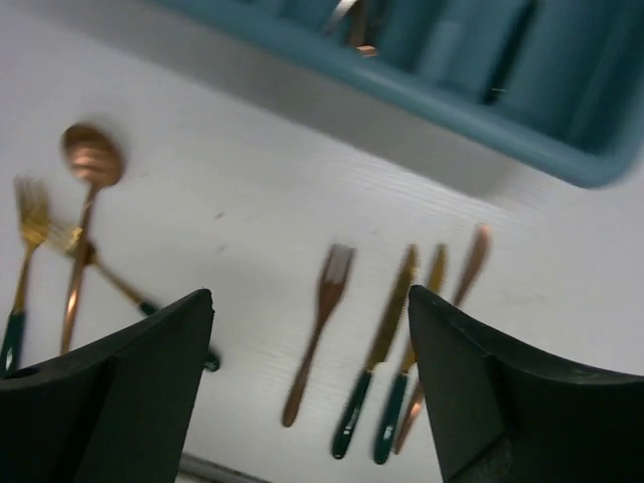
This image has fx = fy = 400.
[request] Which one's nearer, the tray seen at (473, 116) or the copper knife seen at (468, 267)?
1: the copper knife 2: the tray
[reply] 2
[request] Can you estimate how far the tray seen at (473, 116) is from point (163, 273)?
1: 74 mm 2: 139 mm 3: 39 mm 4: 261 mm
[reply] 4
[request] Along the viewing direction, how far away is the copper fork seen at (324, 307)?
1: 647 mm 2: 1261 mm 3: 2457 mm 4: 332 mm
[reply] 4
